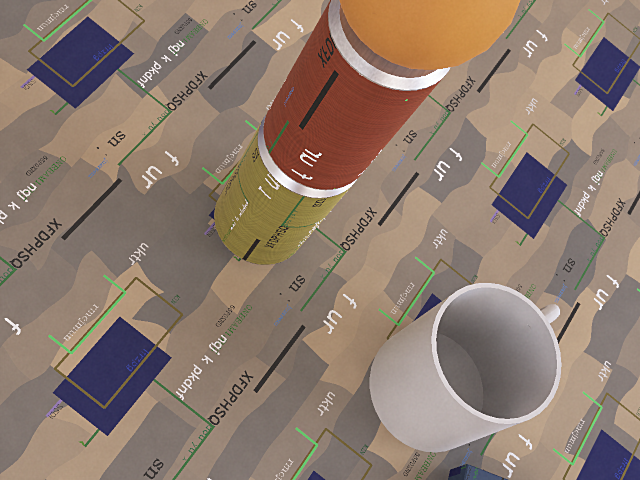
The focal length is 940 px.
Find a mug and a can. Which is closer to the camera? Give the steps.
Mug: at (477, 363), depth ≈ 66.5 cm
Can: at (340, 106), depth ≈ 46.0 cm
Comparison: 46.0 < 66.5
Answer: can
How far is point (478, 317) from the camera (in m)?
0.628
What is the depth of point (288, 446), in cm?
60.6
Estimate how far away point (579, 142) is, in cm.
78.2
